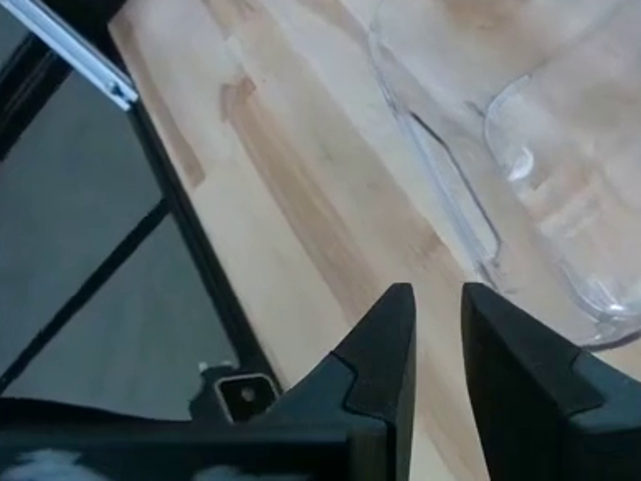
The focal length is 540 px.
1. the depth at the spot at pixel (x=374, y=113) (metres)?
~0.348 m
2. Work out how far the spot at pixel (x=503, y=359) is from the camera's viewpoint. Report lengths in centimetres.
~7.6 cm
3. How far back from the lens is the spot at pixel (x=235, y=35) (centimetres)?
~44.2 cm
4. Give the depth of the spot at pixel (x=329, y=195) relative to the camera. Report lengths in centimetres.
~35.6 cm
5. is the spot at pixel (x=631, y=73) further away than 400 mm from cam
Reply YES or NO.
NO
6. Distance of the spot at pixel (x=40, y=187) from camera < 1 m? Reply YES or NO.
NO
